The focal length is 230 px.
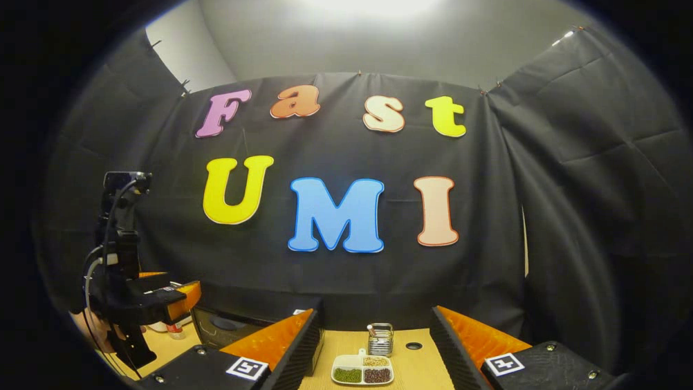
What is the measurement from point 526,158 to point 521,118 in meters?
0.221

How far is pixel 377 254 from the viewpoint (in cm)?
70.7

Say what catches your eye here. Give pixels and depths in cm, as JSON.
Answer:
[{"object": "white divided food tray", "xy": [362, 371], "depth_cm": 36.8}]

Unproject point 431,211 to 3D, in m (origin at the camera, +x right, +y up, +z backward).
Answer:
(0.302, -0.062, -0.742)

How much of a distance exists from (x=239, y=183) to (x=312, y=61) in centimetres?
183.4

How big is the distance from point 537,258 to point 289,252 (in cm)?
91.4

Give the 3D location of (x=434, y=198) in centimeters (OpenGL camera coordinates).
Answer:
(31.7, -1.1, -75.8)

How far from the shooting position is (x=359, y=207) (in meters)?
0.758

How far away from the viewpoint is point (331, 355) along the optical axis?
1.538 feet

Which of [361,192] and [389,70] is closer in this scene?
[361,192]

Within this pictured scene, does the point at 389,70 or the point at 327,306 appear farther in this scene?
the point at 389,70

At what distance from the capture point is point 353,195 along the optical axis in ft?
2.533

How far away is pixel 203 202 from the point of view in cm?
80.4

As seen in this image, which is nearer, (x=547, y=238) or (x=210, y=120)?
(x=547, y=238)

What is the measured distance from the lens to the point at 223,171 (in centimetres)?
84.2

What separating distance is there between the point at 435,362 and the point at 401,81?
1.328 m

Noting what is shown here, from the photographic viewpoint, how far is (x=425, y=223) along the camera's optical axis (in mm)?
729

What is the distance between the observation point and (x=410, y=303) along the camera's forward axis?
0.647 meters
